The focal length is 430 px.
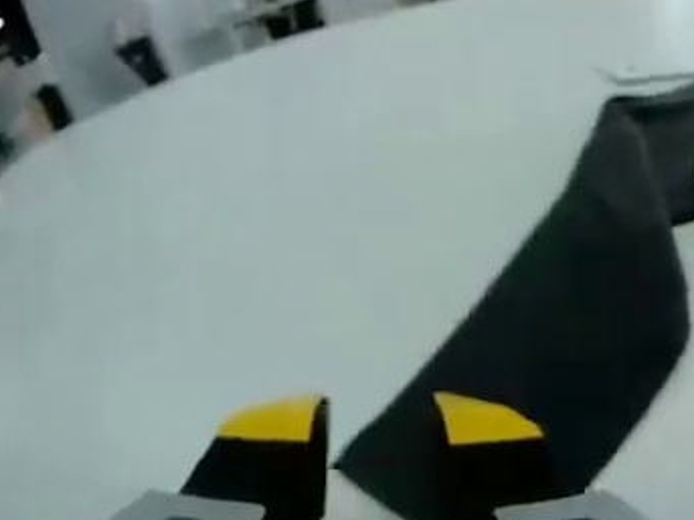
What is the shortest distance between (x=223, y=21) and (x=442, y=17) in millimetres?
1881

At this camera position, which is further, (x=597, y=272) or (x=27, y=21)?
(x=27, y=21)

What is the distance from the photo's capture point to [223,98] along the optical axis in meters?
0.667

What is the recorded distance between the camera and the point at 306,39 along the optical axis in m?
0.837

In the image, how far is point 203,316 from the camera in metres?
0.266

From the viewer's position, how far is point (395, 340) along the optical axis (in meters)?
0.208

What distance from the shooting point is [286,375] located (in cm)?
21.3

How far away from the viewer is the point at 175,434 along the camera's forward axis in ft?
0.665

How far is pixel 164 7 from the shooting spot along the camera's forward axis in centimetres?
205.8

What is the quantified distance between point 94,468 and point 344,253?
0.677 ft

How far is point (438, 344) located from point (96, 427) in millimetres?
209

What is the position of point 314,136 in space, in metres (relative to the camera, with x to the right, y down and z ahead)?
(-0.033, -0.123, 0.419)

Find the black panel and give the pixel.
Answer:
[561,308]

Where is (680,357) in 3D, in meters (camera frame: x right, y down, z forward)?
(0.143, 0.047, 0.142)

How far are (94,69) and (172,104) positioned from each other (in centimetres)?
203.8

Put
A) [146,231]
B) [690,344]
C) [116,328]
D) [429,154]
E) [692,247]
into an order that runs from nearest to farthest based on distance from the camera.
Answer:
[690,344], [692,247], [116,328], [429,154], [146,231]

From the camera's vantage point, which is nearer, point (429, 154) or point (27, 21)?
point (429, 154)

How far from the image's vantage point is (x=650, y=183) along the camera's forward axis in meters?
0.203
